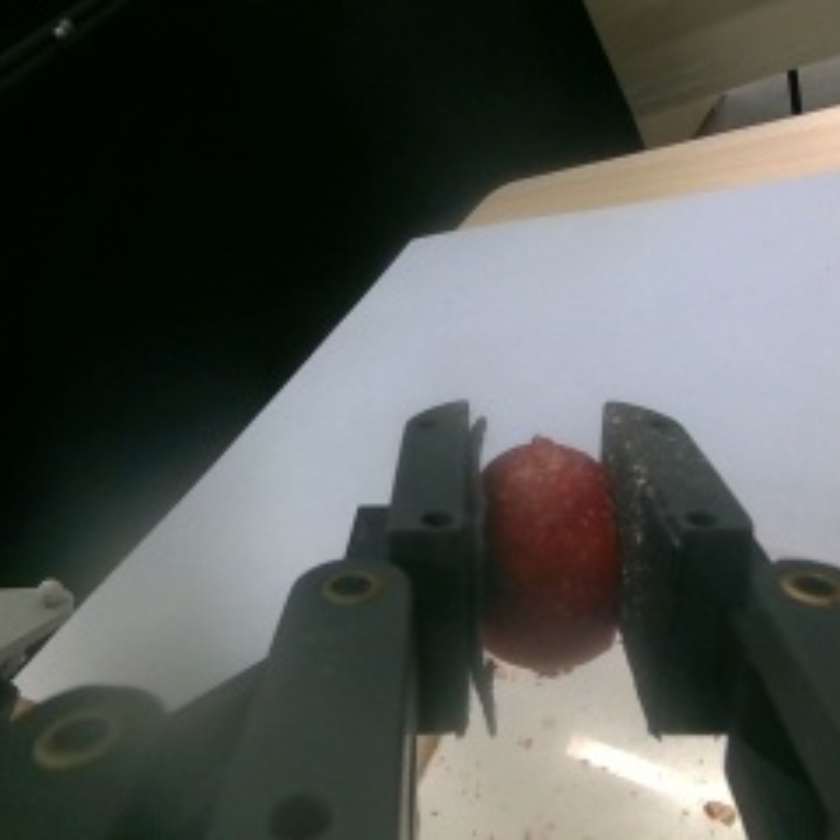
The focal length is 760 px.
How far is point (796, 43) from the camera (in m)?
1.420
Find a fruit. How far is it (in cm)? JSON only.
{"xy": [547, 621], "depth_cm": 9.1}
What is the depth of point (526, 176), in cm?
126.6
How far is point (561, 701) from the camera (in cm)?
23.7
